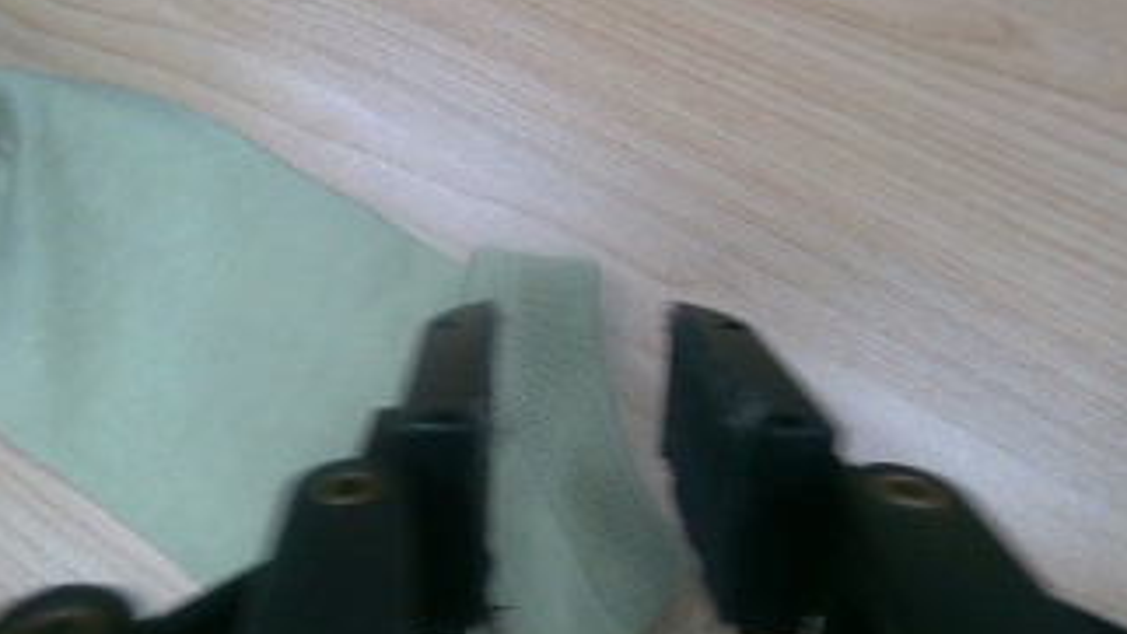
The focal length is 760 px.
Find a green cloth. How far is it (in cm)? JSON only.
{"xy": [166, 309], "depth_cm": 15.9}
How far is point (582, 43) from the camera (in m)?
0.179
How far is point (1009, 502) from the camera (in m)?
0.144
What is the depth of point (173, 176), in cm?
16.9
